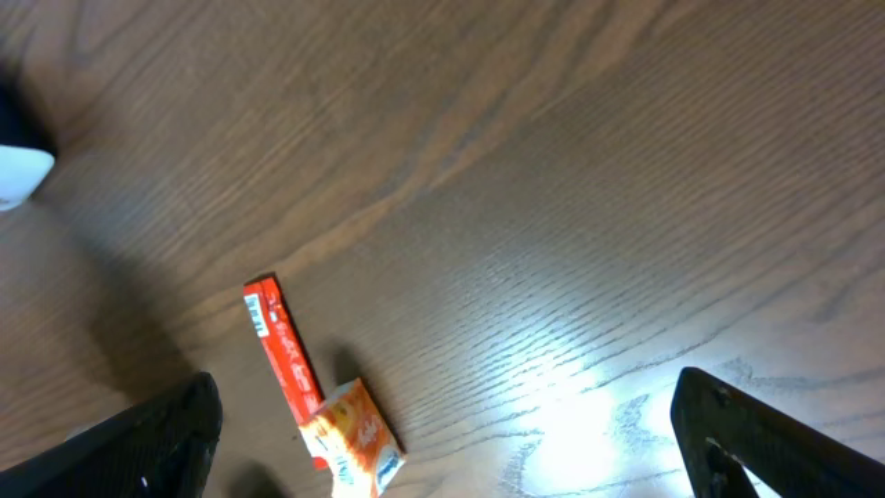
In order to align with the red packet at (274, 325), should the arm translate left or right?
left
How much more must the gripper move forward for its fingers to be level with the red packet at (274, 325)? In centimetres, please. Number only.
21.0
